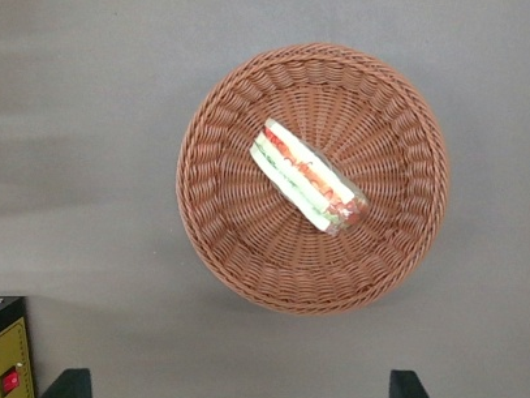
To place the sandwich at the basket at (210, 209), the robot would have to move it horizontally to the left in the image.
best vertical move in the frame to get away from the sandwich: down
